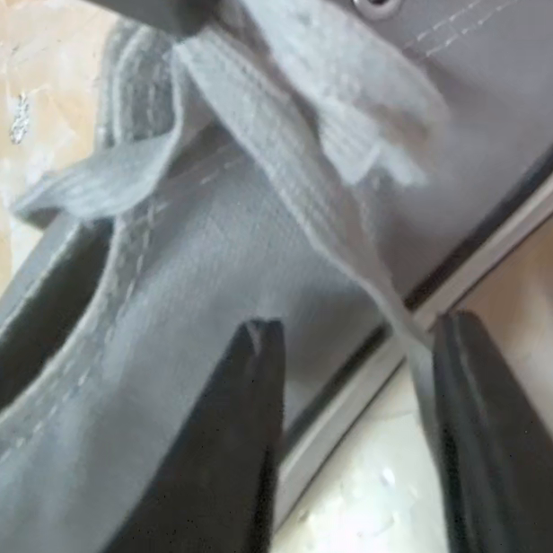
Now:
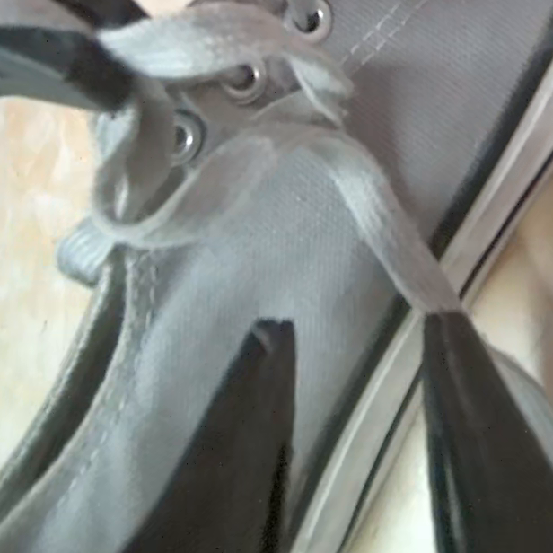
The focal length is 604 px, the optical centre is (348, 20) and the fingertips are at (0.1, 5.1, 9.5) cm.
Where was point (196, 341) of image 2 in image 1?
[184, 321]
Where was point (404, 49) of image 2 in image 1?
[474, 51]
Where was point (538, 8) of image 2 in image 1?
out of view
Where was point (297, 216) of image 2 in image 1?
[321, 208]
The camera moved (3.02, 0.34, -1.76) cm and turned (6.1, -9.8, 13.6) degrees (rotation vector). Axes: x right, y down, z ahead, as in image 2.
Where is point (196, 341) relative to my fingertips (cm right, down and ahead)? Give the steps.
Match in image 1: (184, 321)
Lens distortion: small
Corrected for the turn = (184, 321) rotated by (-6.1, 9.8, -13.6) degrees = (369, 418)
Disparity in x = 369 − 196 = 173 px
Pixels from centre = 369 − 348 = 21 px
Depth = (focal length × move right − pixels from centre × move ahead) / disparity = (604 × 3.02 − 21 × (-1.76)) / 173 = (1824.08 − (-36.96)) / 173 = 1861.04 / 173 = 10.8 cm
Right of the camera ≈ -2.7 cm
Down from the camera ≈ 5.4 cm
Offset = (right, down, depth) − fingertips = (-2.7, 5.4, 10.8) − (0.1, 5.1, 9.5) = (-2.8, 0.3, 1.3) cm
Would the fingertips close on that exact spot? maybe
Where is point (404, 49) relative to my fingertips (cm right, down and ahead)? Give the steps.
Match in image 1: (474, 51)
Lens distortion: small
Corrected for the turn = (474, 51) rotated by (-6.1, 9.8, -13.6) degrees = (600, 74)
Disparity in x = 600 − 404 = 196 px
Pixels from centre = 600 − 348 = 252 px
Depth = (focal length × move right − pixels from centre × move ahead) / disparity = (604 × 3.02 − 252 × (-1.76)) / 196 = (1824.08 − (-443.52)) / 196 = 2267.6 / 196 = 11.6 cm
Right of the camera = (x − centre x) × depth / focal length = (404 − 348) × 11.6 / 604 = 1.1 cm
Down from the camera = (y − centre y) × depth / focal length = (49 − 20) × 11.6 / 604 = 0.6 cm
Offset = (right, down, depth) − fingertips = (1.1, 0.6, 11.6) − (0.1, 5.1, 9.5) = (1.0, -4.5, 2.1) cm
Would the fingertips close on that exact spot? no
